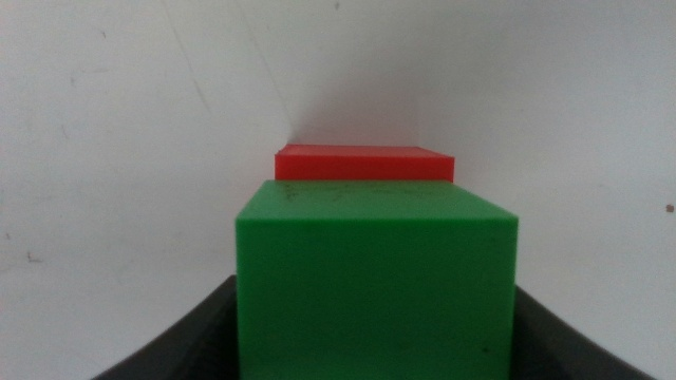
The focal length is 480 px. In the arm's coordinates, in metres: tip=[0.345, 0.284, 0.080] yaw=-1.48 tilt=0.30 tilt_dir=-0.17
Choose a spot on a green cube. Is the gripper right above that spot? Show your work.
Green cube: pixel (376, 259)
Spot straight below the gripper: (360, 321)
Error right in the image ≈ -0.001 m
Error up in the image ≈ 0.021 m
Image right, in the arm's axes = (cos(yaw), sin(yaw)) = (cos(-1.48), sin(-1.48)) = (0.091, -0.996)
Image up, in the arm's axes = (-sin(yaw), cos(yaw)) = (0.996, 0.091)
Move = error right × image right + error up × image up = -0.001 × (0.091, -0.996) + 0.021 × (0.996, 0.091) = (0.021, 0.003) m
New position = tip + move = (0.345, 0.284) + (0.021, 0.003) = (0.366, 0.287) m
Length of the move = √(0.021² + 0.003²) = 0.021 m
Lined up (within 0.02 m)? 0.021 ≥ 0.02, so no
